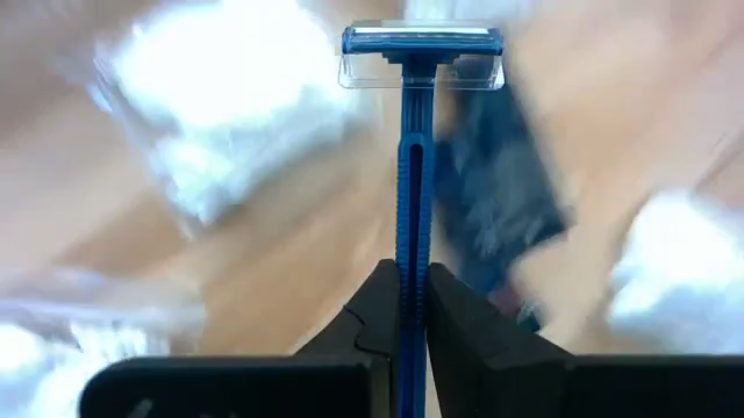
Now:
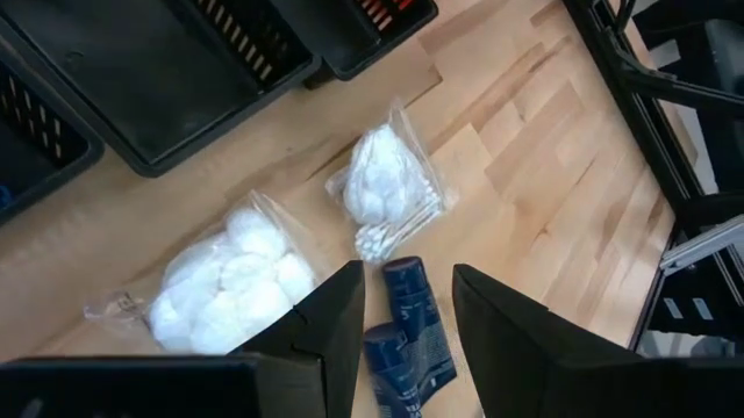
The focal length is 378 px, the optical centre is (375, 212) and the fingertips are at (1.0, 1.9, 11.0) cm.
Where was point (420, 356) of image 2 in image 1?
[509, 178]
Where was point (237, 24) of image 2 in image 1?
out of view
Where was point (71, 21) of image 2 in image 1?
out of view
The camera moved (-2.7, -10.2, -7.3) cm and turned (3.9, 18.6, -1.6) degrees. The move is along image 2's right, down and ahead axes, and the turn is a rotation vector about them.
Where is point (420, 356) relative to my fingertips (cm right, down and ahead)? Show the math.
Same point in image 1: (509, 178)
Lens distortion: small
Corrected for the turn = (509, 178) rotated by (-3.9, -18.6, 1.6) degrees = (381, 207)
Disparity in y = 207 − 356 = -149 px
Pixels from centre = 207 − 212 = -5 px
Depth = (focal length × move down − pixels from centre × move ahead) ÷ disparity = (378 × (-10.2) − (-5) × (-7.3)) ÷ (-149) = (-3855.6 − 36.5) ÷ (-149) = -3892.1 ÷ (-149) = 26.1 cm
Right of the camera = (x − centre x) × depth ÷ focal length = (420 − 375) × 26.1 ÷ 378 = 3.1 cm
Down from the camera = (y − centre y) × depth ÷ focal length = (356 − 212) × 26.1 ÷ 378 = 9.9 cm
Offset = (right, down, depth) − fingertips = (3.1, 9.9, 26.1) − (1.0, 1.9, 11.0) = (2.1, 8.0, 15.1) cm
Would closing now pinch that exact spot? no
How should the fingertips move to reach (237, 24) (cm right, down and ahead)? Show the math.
Same point in image 1: out of view, so can't triangulate
Depth ≈ 21.9 cm
Right of the camera ≈ -8.1 cm
Down from the camera ≈ -11.0 cm
Offset = (right, down, depth) − fingertips = (-8.1, -11.0, 21.9) − (1.0, 1.9, 11.0) = (-9.1, -12.9, 10.9) cm
Would closing now pinch that exact spot? no
